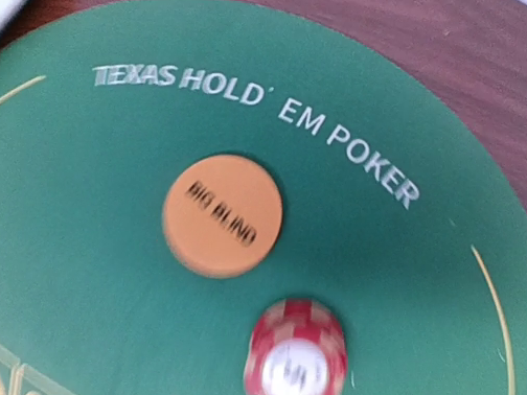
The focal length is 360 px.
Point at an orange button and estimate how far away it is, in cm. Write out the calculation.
Position in the image: (223, 207)
Endpoints: (222, 155), (222, 277)
Span in pixels = 277 - 155 = 122 px
Actual span ≈ 5.1 cm
Depth = focal length * actual span / span in pixels = 360 * 5.1 / 122 = 15.0 cm
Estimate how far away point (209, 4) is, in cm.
14.9
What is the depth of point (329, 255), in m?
0.149
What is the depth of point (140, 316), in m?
0.143
